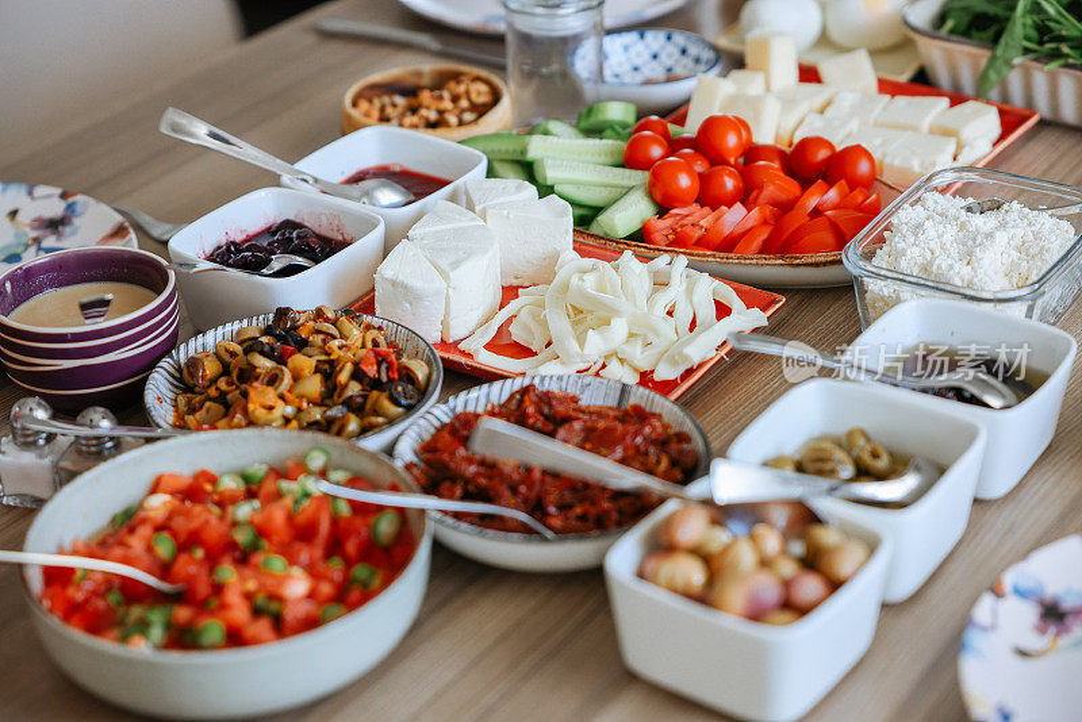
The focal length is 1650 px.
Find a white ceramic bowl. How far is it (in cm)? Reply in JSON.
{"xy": [530, 544], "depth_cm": 78.0}
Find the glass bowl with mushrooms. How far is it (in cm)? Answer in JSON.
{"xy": [298, 376], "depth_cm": 90.8}
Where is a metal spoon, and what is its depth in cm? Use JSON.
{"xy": [900, 377], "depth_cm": 86.5}
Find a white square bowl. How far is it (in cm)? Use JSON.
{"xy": [897, 436], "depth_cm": 83.0}
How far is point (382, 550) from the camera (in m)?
0.789
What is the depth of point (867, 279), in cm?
95.0
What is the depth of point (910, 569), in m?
0.782
